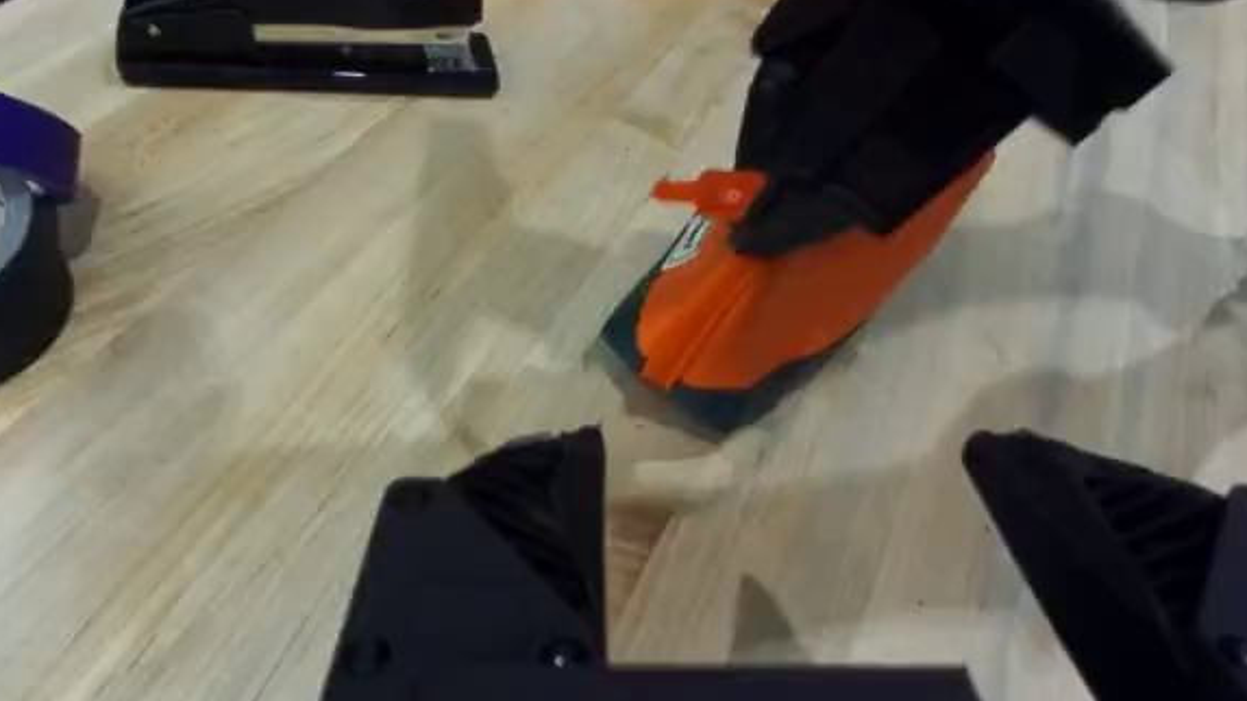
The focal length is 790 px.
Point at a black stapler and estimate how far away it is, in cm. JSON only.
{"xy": [388, 42], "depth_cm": 41.1}
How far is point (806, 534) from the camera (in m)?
0.349
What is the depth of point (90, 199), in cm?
34.5
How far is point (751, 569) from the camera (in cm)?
33.3
